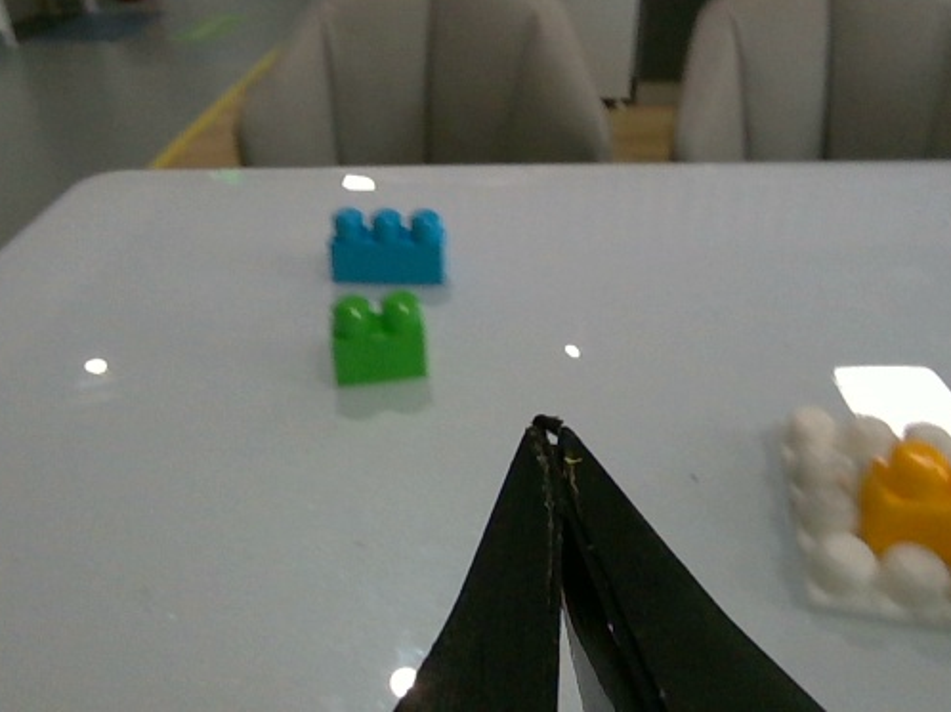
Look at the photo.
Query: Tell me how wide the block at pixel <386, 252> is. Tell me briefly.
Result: The block at pixel <386, 252>: about 6.0 centimetres.
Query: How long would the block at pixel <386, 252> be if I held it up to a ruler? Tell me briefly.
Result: 9.1 centimetres end to end.
